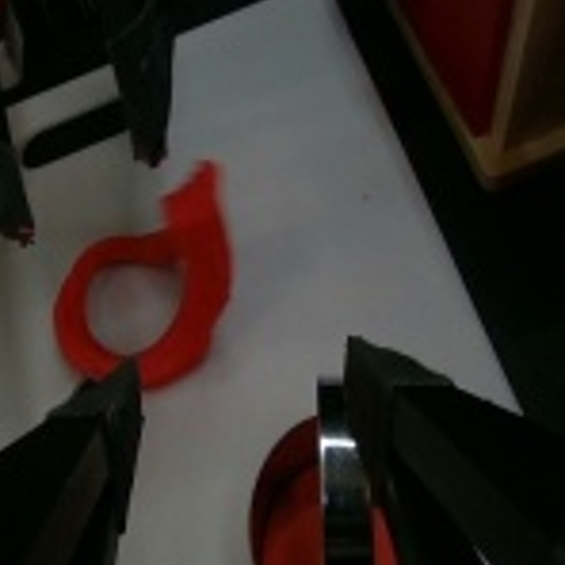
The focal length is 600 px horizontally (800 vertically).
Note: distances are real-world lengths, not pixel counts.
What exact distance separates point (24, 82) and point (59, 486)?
28.4 cm

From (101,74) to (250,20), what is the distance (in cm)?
8.4

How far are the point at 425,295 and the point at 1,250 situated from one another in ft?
0.638

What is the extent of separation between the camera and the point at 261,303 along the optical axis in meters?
0.255

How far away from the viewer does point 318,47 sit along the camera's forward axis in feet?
1.042

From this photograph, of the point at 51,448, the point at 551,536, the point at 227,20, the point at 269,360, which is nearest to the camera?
the point at 551,536

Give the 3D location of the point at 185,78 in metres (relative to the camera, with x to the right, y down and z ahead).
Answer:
(-0.052, -0.081, 0.316)

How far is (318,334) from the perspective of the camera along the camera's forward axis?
0.810 feet

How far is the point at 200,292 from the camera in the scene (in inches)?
9.21

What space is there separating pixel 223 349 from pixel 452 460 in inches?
6.19

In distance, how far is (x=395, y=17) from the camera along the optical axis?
32.5 centimetres

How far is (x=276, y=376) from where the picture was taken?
24.0 centimetres

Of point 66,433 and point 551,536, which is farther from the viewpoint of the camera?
point 66,433

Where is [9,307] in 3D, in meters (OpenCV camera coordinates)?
(-0.125, 0.008, 0.260)

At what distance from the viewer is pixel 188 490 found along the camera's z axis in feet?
0.725

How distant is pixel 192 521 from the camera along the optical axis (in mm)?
216

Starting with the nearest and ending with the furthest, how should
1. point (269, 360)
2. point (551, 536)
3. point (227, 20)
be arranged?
point (551, 536) < point (269, 360) < point (227, 20)

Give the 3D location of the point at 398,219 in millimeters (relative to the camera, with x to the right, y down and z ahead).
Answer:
(50, -20, 269)

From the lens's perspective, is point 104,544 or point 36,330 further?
point 36,330

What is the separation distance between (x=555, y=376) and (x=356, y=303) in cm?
7.6

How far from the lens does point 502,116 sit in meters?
0.265

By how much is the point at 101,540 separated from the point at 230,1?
27.7 cm

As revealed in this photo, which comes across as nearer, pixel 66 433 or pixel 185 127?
pixel 66 433
